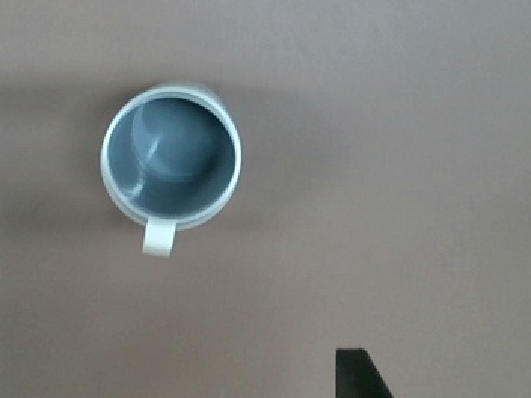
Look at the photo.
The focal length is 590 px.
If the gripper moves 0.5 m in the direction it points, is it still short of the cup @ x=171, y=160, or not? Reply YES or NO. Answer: NO.
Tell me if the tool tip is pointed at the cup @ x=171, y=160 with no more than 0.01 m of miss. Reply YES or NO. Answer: NO.
